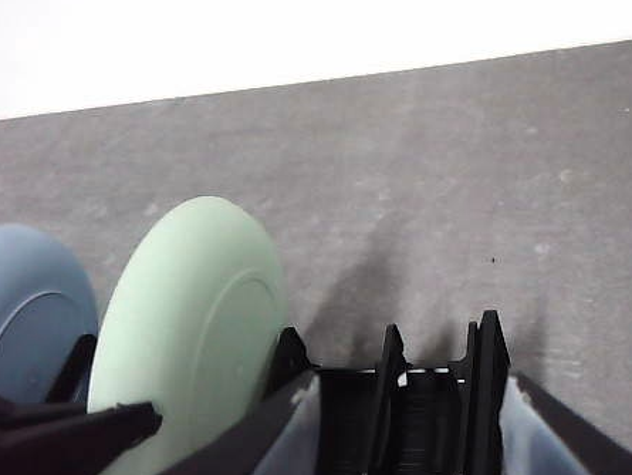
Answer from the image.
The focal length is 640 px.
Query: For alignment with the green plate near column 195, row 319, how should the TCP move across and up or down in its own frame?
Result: 105 millimeters to the left, then 64 millimeters down
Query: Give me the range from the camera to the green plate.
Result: 308 millimeters
